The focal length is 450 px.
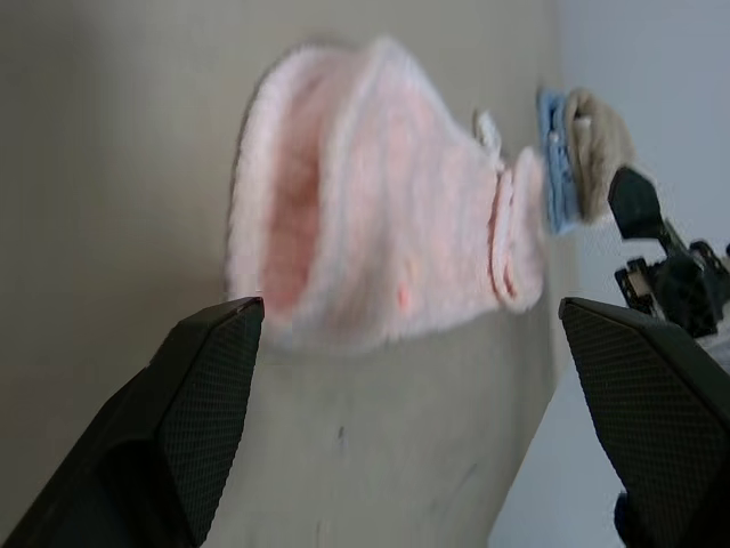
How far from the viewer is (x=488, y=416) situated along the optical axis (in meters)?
0.283

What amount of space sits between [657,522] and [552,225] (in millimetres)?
511

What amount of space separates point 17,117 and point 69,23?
0.024m

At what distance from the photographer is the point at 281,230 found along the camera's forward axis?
135mm

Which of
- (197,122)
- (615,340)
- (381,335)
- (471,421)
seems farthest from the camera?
(471,421)

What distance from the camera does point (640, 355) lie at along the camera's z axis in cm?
7.3

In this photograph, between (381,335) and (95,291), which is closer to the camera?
(95,291)

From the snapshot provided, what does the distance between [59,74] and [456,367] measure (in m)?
0.214

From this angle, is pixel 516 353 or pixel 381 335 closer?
pixel 381 335

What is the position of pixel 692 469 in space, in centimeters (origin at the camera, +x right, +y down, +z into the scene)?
(4.6, 2.7, 6.2)

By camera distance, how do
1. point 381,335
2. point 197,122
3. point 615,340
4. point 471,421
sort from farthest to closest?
point 471,421 > point 381,335 > point 197,122 > point 615,340

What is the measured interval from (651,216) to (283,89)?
282mm

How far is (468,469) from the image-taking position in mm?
250

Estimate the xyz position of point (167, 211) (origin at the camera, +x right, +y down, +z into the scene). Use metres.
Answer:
(-0.047, -0.015, 0.106)

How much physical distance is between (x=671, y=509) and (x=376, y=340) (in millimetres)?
120

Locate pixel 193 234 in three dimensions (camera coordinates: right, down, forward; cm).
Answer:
(-4.3, -1.0, 11.2)

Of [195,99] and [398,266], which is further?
[398,266]

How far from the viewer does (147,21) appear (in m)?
0.105

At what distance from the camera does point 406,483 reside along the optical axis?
0.194 m

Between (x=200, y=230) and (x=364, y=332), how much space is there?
0.078m

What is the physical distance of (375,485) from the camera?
0.575 ft

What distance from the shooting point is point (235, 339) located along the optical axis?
86 mm

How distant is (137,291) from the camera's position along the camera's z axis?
0.099 m
